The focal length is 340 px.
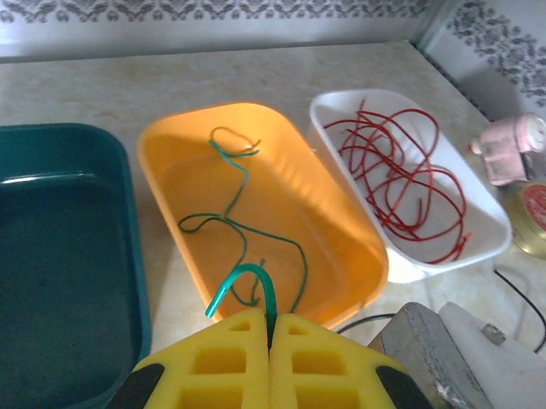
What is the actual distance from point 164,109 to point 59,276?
237 millimetres

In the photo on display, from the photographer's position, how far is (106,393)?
9.51 inches

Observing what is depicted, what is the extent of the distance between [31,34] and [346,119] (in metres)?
0.421

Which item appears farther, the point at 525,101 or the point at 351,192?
the point at 525,101

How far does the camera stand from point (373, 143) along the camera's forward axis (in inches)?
18.23

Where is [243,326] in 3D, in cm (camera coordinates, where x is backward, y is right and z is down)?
(-8.2, -0.6, 2.9)

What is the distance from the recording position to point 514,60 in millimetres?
586

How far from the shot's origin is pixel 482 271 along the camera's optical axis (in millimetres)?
387

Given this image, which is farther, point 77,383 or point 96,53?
point 96,53

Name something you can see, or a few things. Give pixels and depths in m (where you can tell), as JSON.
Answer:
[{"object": "white bin", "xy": [478, 243], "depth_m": 0.349}, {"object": "green cable", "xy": [246, 267]}, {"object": "empty teal bin", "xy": [60, 239], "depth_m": 0.301}, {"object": "orange bin", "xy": [341, 213], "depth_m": 0.328}]

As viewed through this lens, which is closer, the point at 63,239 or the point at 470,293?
the point at 63,239

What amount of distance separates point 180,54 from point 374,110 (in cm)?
29.4

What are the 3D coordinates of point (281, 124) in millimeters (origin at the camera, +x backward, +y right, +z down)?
(-367, 16, -90)

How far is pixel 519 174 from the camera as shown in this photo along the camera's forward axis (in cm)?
44.1

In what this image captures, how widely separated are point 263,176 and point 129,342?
0.218 metres

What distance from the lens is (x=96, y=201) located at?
12.92 inches

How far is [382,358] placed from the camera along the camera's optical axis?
2.65 inches

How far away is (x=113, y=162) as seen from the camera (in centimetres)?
31.0
